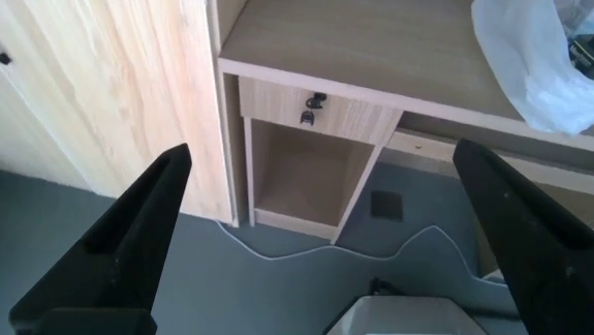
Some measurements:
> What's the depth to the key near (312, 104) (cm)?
60.4 centimeters
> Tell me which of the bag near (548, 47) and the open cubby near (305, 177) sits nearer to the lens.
the bag
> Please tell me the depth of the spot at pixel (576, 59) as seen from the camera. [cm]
53.4 centimeters
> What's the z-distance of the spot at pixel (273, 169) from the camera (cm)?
114.0 centimeters
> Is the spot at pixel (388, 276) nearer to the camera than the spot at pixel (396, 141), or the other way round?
the spot at pixel (396, 141)
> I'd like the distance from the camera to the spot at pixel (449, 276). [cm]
113.4 centimeters
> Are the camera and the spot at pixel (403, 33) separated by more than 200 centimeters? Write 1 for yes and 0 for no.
0
